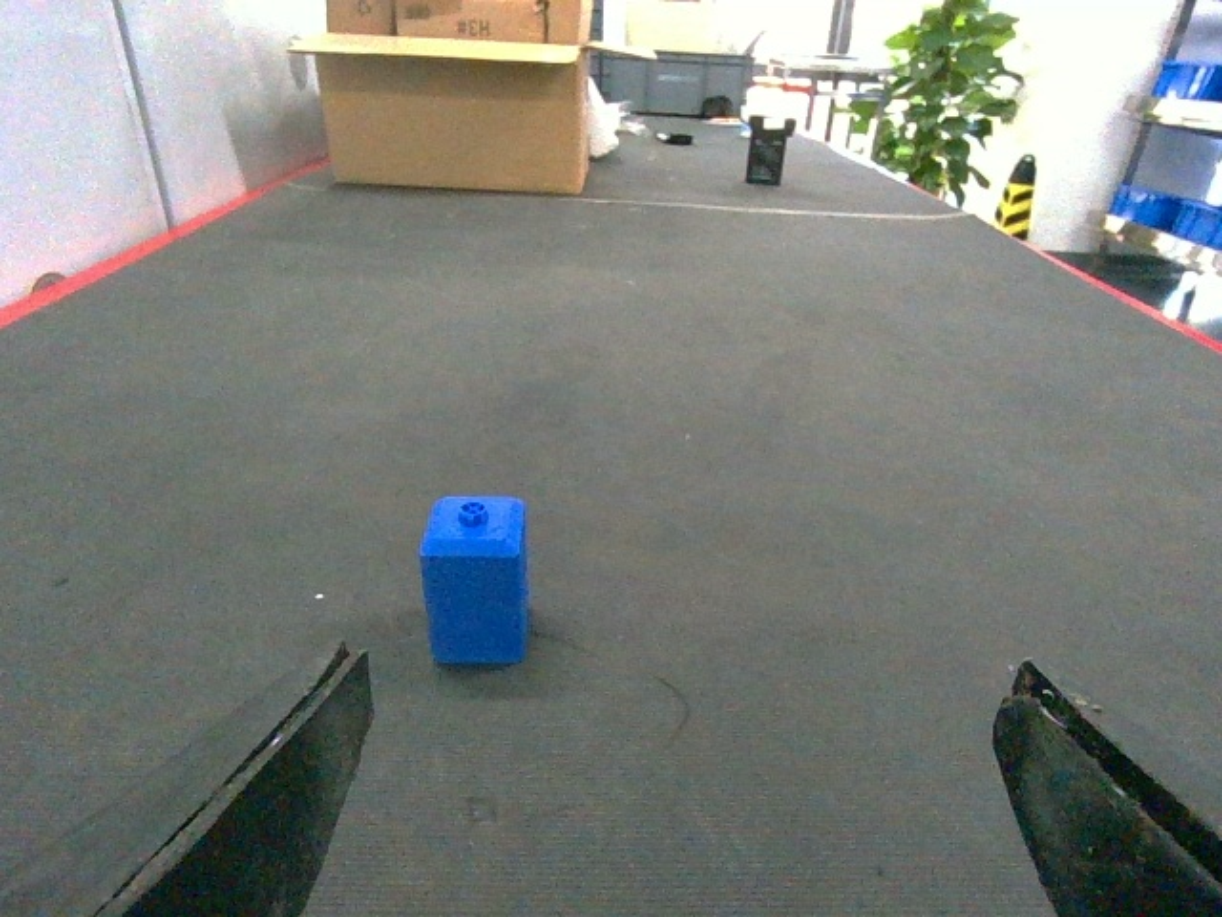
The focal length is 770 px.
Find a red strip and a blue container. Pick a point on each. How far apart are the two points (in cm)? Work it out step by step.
Red strip: at (10, 314), depth ≈ 80.1 cm
Blue container: at (472, 545), depth ≈ 35.2 cm
Difference in the image plane ≈ 61.0 cm
Depth difference = 80.1 − 35.2 = 44.9 cm
Distance = √(difference in the image plane² + depth difference²) = √(61.0² + 44.9²) = 75.7 cm
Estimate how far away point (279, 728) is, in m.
0.081
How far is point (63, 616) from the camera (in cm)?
40.4
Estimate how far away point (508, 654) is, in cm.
38.1
